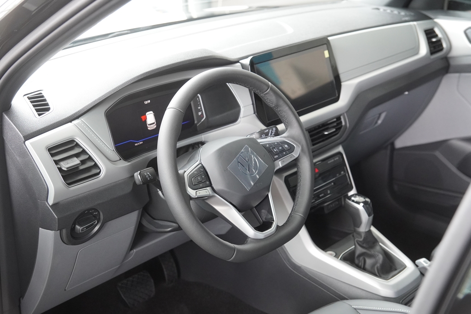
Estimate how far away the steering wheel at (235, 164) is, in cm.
127.5
